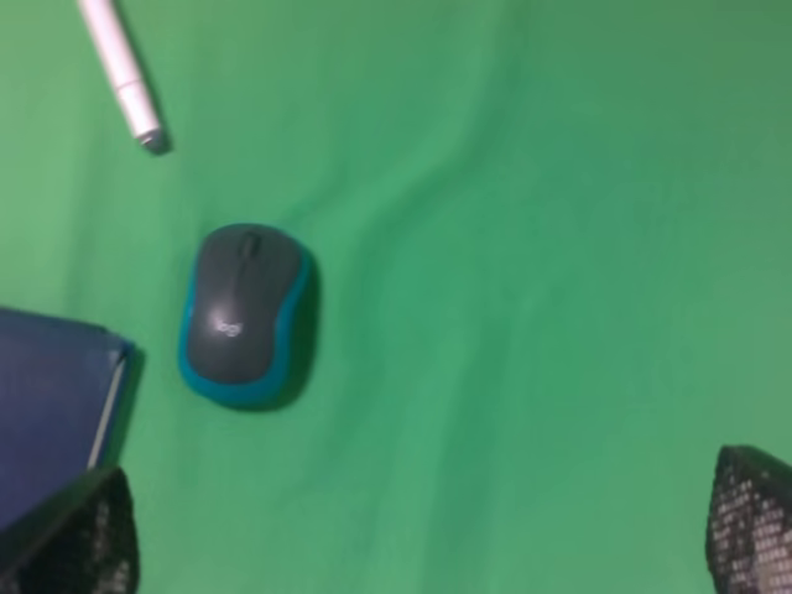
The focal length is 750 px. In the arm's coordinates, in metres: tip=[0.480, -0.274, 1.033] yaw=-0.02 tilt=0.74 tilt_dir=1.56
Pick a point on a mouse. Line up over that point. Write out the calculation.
Mouse: at (249, 279)
Where the gripper would land: (387, 541)
Offset right in the picture ≈ -0.072 m
Offset up in the picture ≈ 0.126 m
Picture right, in the arm's axes = (cos(yaw), sin(yaw)) = (cos(-0.02), sin(-0.02)) = (1.000, -0.020)
Picture up, in the arm's axes = (-sin(yaw), cos(yaw)) = (0.020, 1.000)
Move = offset right × picture right + offset up × picture up = -0.072 × (1.000, -0.020) + 0.126 × (0.020, 1.000) = (-0.069, 0.127) m
Target = tip + move = (0.480, -0.274) + (-0.069, 0.127) = (0.411, -0.147) m
Length of the move = √((-0.069)² + 0.127²) = 0.145 m
Lined up before the move (within 0.02 m)? 0.145 ≥ 0.02, so no
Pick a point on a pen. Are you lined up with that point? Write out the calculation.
Pen: at (105, 30)
Where the gripper would land: (387, 541)
Offset right in the picture ≈ -0.166 m
Offset up in the picture ≈ 0.286 m
Picture right, in the arm's axes = (cos(yaw), sin(yaw)) = (cos(-0.02), sin(-0.02)) = (1.000, -0.020)
Picture up, in the arm's axes = (-sin(yaw), cos(yaw)) = (0.020, 1.000)
Move = offset right × picture right + offset up × picture up = -0.166 × (1.000, -0.020) + 0.286 × (0.020, 1.000) = (-0.160, 0.289) m
Target = tip + move = (0.480, -0.274) + (-0.160, 0.289) = (0.320, 0.015) m
Length of the move = √((-0.160)² + 0.289²) = 0.330 m
Lined up (within 0.02 m)? 0.330 ≥ 0.02, so no
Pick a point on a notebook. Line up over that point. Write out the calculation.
Notebook: at (64, 368)
Where the gripper would land: (387, 541)
Offset right in the picture ≈ -0.165 m
Offset up in the picture ≈ 0.085 m
Picture right, in the arm's axes = (cos(yaw), sin(yaw)) = (cos(-0.02), sin(-0.02)) = (1.000, -0.020)
Picture up, in the arm's axes = (-sin(yaw), cos(yaw)) = (0.020, 1.000)
Move = offset right × picture right + offset up × picture up = -0.165 × (1.000, -0.020) + 0.085 × (0.020, 1.000) = (-0.163, 0.088) m
Target = tip + move = (0.480, -0.274) + (-0.163, 0.088) = (0.317, -0.186) m
Length of the move = √((-0.163)² + 0.088²) = 0.185 m
Lined up before the move (within 0.02 m)? 0.185 ≥ 0.02, so no
